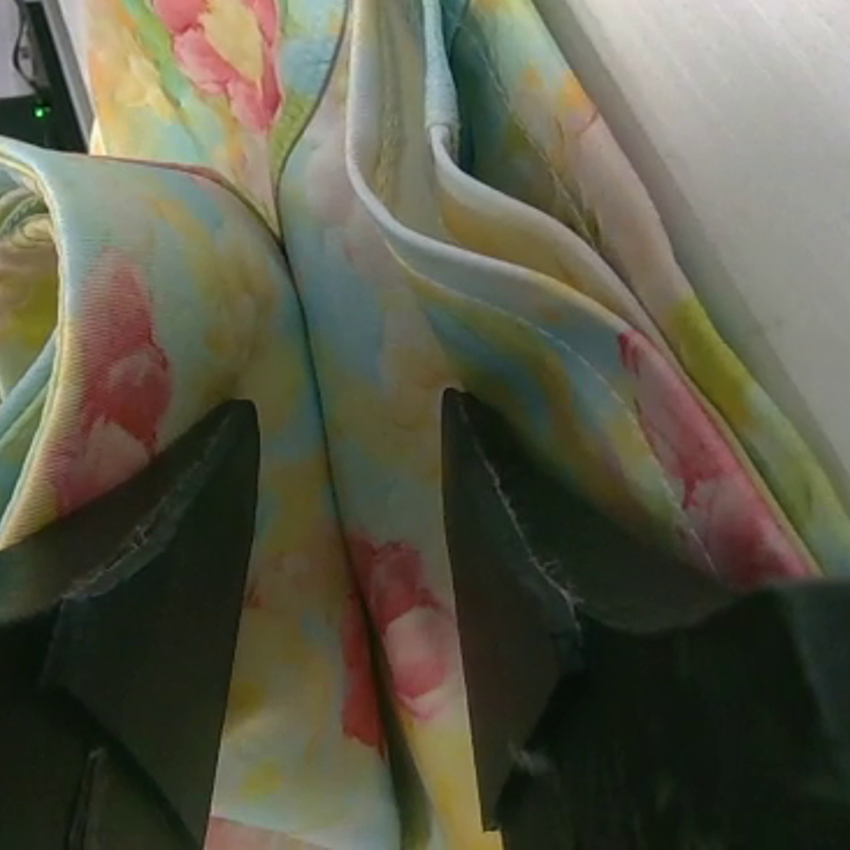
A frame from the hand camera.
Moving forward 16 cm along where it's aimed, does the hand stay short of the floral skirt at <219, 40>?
no
